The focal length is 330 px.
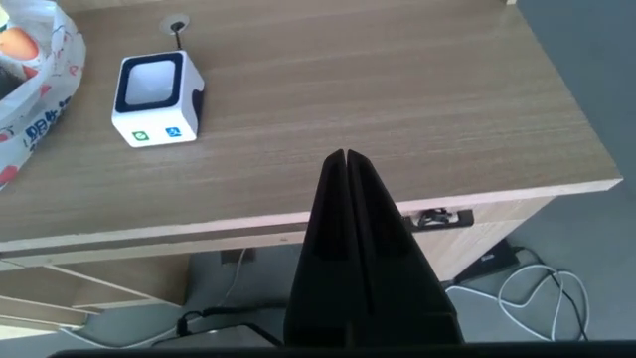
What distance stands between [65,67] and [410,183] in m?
0.538

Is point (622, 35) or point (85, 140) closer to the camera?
point (85, 140)

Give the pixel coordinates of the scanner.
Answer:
(154, 94)

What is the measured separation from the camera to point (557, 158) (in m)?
0.380

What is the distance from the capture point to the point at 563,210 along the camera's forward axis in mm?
1086

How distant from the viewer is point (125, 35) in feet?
1.800

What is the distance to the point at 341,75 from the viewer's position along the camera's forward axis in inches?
18.40

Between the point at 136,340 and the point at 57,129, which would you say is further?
the point at 136,340

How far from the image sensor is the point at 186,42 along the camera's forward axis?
530 millimetres

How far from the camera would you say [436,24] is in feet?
1.655

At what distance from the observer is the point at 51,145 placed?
0.441 metres

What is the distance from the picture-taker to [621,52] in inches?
55.63

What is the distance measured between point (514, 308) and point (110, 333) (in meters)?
1.200

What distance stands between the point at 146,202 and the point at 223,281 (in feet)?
2.270

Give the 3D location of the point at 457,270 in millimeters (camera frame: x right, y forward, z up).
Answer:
(373, 851, -249)

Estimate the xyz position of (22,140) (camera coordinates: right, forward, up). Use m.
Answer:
(-0.395, 0.431, 0.048)

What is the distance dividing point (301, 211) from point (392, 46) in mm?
296

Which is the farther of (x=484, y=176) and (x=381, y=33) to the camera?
(x=381, y=33)
